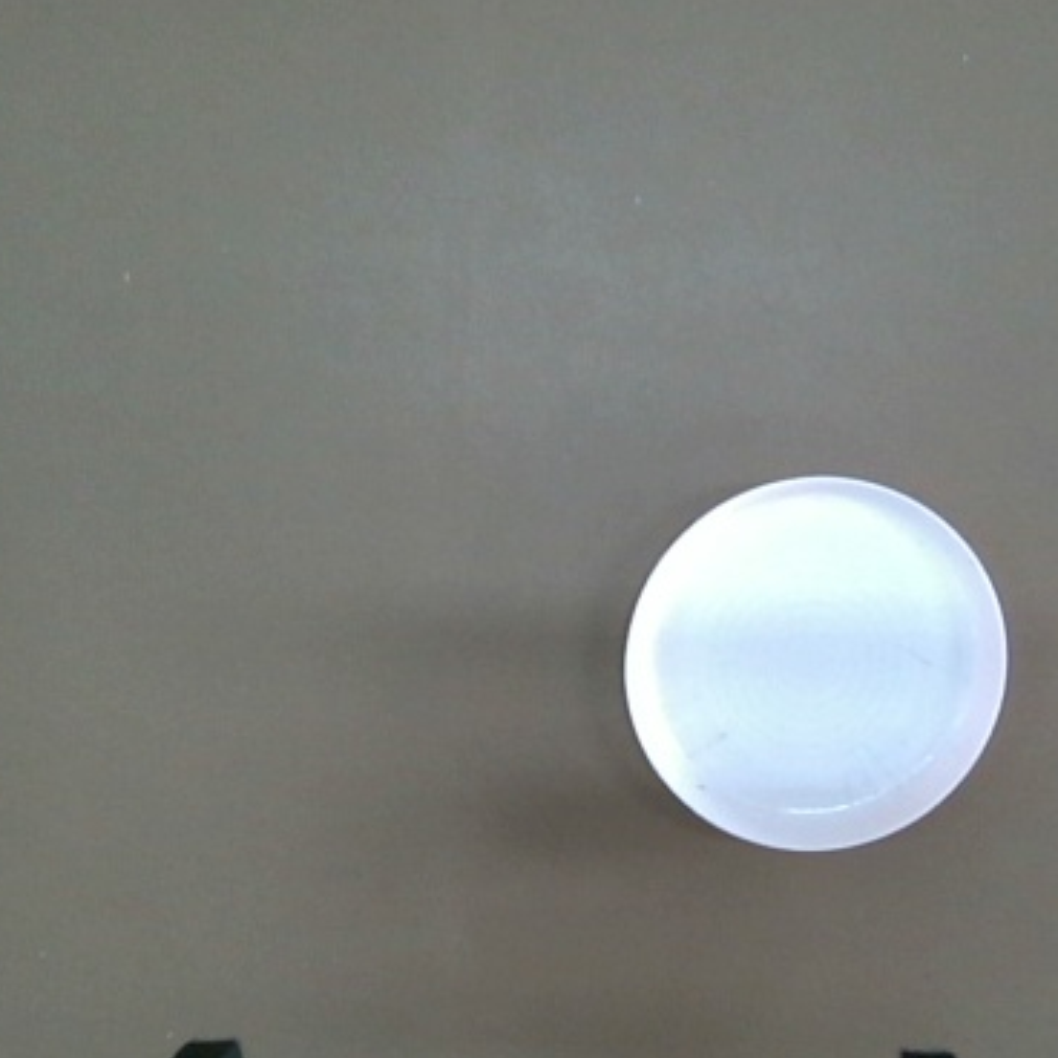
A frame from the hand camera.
Do you know how wide the pink plate is, in centimeters? Leave out the unit.
18.6
Camera-to-pink plate range, in centimeters? Leave out the unit.
55.4
